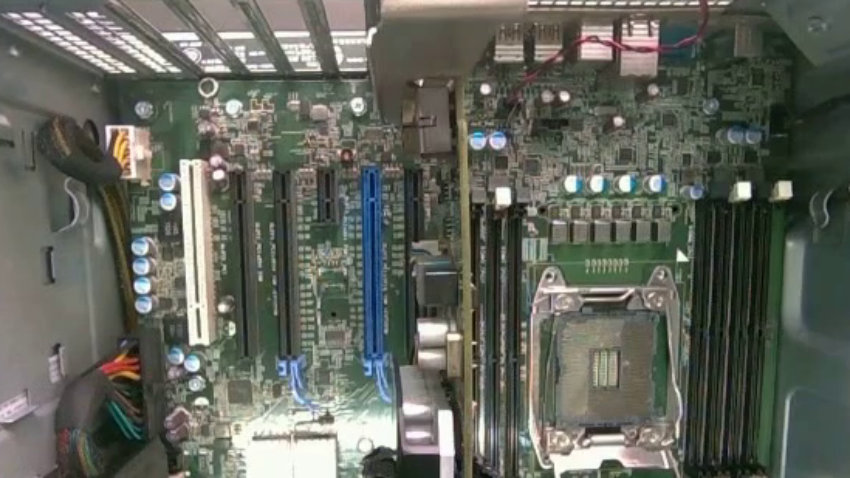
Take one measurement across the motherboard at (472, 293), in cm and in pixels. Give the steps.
Physical span ≈ 31.4 cm
Edge pixels: (139, 278), (776, 308)
Apparent span = √((776 - 139)² + (308 - 278)²) = 638 px
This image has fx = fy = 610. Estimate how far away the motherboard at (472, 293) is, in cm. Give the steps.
Depth = focal length · physical span / apparent span = 610 · 31.4 / 638 = 30.0 cm
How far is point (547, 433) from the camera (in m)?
0.306
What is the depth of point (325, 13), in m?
0.198
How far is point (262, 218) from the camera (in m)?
0.291
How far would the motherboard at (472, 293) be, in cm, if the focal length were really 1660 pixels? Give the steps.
Depth = focal length · physical span / apparent span = 1660 · 31.4 / 638 = 81.7 cm
